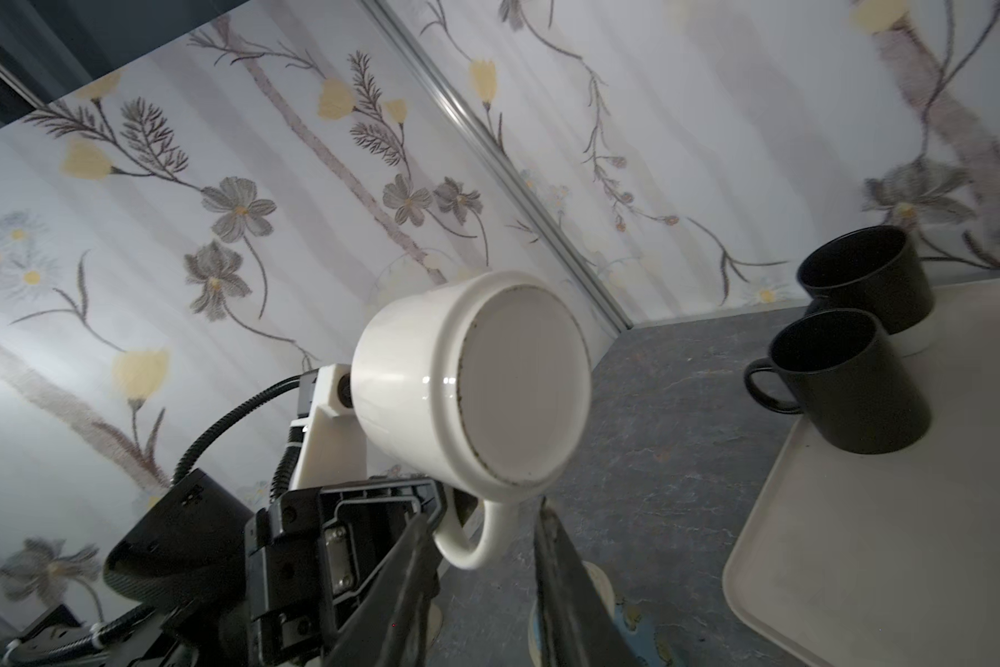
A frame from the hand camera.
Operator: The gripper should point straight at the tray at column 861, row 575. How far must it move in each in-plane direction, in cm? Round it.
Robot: 29 to the right, then 20 down
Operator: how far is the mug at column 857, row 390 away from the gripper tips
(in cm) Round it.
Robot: 38
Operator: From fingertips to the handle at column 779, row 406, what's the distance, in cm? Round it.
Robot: 45
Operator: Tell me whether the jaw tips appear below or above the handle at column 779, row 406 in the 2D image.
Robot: below
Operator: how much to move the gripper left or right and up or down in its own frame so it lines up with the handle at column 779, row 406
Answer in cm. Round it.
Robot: 32 to the right, then 17 down
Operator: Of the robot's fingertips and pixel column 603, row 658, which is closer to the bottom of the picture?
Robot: pixel column 603, row 658
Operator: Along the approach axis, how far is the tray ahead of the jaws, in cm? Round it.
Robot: 11
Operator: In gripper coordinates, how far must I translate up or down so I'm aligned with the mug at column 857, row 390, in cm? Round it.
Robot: 10 down
